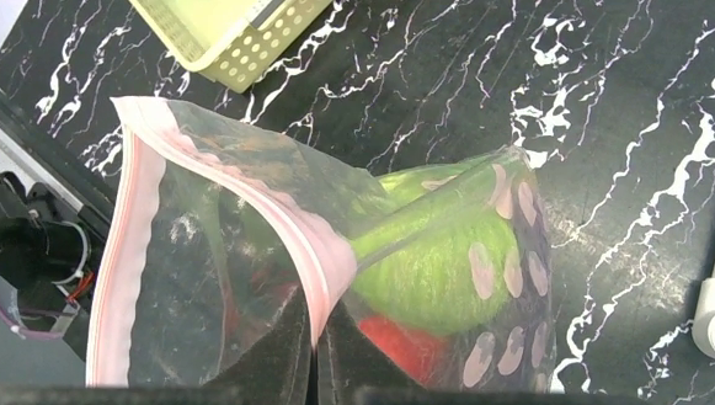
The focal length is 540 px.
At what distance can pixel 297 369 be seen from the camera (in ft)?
0.286

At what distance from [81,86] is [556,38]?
49.2cm

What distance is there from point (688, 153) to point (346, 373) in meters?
0.393

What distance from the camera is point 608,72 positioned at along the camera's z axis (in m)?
0.421

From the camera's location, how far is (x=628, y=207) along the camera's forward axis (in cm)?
40.0

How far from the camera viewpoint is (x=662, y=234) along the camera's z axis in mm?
390

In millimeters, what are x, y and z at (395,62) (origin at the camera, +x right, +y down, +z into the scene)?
(32, -122, 475)

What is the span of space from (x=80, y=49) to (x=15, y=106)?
0.372 ft

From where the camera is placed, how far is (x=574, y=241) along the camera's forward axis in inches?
16.00

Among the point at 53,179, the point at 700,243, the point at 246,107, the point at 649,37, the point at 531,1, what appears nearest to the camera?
the point at 700,243

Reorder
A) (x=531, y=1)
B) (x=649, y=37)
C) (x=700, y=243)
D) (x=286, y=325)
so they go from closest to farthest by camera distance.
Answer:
(x=286, y=325) < (x=700, y=243) < (x=649, y=37) < (x=531, y=1)

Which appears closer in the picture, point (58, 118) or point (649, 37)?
point (649, 37)

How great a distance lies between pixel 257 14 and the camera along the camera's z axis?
41.9cm

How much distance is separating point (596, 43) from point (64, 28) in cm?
56.5

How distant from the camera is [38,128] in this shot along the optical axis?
600 millimetres

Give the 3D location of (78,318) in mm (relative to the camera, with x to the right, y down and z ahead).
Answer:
(-292, 121, 532)

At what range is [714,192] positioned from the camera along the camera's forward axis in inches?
15.17

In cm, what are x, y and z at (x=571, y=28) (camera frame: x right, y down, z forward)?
(16.7, -13.5, 43.5)

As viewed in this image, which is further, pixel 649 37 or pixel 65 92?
pixel 65 92

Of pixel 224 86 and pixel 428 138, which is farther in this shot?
pixel 224 86

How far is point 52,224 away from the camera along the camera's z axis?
49.7cm

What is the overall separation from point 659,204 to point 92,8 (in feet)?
1.981

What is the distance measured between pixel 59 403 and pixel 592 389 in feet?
1.367
